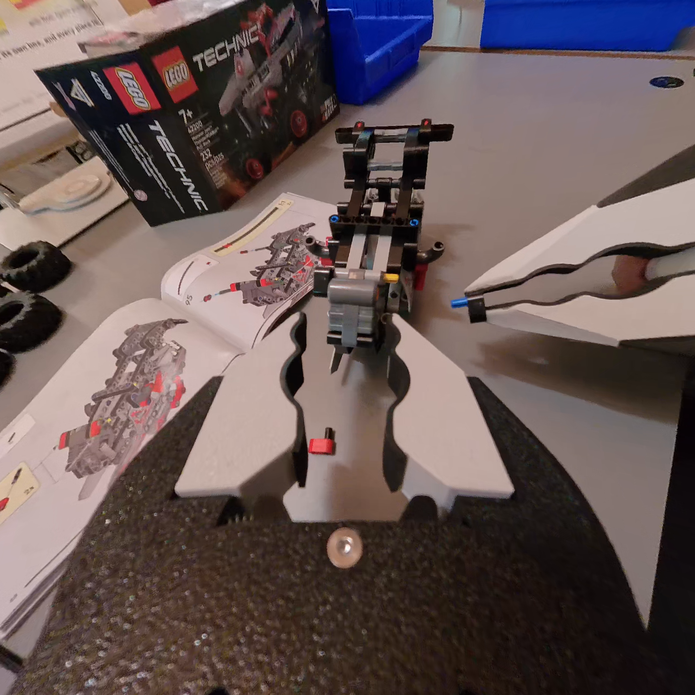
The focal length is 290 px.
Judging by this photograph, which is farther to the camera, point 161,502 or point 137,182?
point 137,182

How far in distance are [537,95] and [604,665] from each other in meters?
0.575

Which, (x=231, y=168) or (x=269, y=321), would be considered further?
(x=231, y=168)

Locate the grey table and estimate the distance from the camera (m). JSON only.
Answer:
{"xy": [545, 131], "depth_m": 0.348}

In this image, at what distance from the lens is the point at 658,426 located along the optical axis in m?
0.170

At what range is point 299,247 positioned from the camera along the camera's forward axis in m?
0.293

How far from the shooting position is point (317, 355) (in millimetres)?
226

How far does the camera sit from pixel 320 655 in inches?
1.54

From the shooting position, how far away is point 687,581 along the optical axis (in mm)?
136

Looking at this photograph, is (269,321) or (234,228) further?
(234,228)

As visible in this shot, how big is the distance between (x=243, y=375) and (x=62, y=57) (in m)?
0.418

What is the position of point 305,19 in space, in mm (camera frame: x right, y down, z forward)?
(-49, -378, 336)

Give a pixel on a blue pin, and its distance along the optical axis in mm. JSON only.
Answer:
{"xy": [456, 303], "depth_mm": 153}

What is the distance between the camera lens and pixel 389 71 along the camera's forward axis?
45.1 centimetres

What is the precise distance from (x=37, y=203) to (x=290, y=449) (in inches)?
22.08

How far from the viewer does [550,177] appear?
0.302 metres

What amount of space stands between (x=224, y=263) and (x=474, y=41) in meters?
0.646

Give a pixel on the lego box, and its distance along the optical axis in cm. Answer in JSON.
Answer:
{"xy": [180, 131], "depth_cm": 27.5}

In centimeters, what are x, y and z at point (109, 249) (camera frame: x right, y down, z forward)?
(-27.2, -11.2, 33.3)

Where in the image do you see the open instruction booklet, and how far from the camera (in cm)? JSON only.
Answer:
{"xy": [123, 376], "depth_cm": 21.9}

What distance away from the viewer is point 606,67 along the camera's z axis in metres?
0.414
